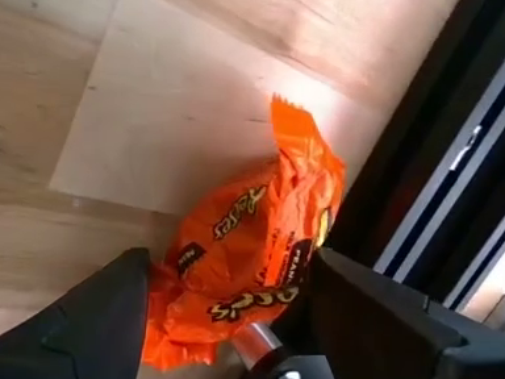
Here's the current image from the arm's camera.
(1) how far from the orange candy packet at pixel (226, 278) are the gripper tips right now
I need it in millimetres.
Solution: The fingertips are 13 millimetres from the orange candy packet at pixel (226, 278).
